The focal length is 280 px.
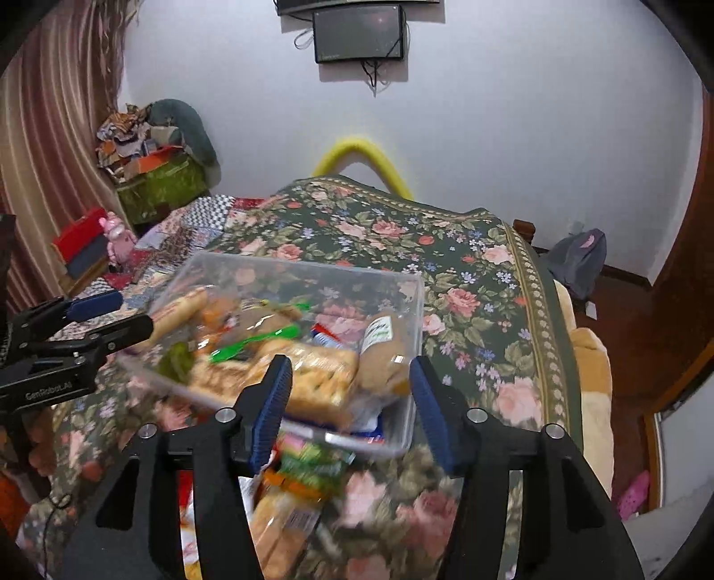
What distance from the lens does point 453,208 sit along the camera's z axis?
1.309 meters

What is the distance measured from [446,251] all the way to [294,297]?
0.918 ft

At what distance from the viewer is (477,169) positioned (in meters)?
1.128

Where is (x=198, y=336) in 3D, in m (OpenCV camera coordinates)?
(-0.140, 0.038, 0.230)

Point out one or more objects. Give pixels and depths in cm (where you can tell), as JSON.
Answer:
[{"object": "clear plastic box", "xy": [416, 321]}, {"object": "white label", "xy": [379, 331], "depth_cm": 20.0}, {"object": "biscuit pack", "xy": [282, 531]}, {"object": "green pack", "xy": [311, 468], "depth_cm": 16.0}]

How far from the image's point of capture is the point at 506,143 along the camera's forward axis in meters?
0.990

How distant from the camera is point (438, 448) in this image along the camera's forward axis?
0.062 meters

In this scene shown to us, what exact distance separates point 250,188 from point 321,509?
1690 mm

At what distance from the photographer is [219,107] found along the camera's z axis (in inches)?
45.88

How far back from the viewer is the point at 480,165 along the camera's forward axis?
1.111 m

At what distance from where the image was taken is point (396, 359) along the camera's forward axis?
6.52 inches

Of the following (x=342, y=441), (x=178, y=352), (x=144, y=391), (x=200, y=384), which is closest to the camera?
(x=342, y=441)

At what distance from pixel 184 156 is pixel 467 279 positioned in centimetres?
164.3

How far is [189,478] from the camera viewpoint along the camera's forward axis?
5.99 inches

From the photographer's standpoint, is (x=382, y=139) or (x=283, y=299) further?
(x=382, y=139)

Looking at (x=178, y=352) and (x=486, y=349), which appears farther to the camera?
(x=486, y=349)

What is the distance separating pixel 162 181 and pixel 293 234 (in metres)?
1.291

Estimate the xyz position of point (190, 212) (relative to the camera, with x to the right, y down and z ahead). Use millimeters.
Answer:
(-600, -319, 890)
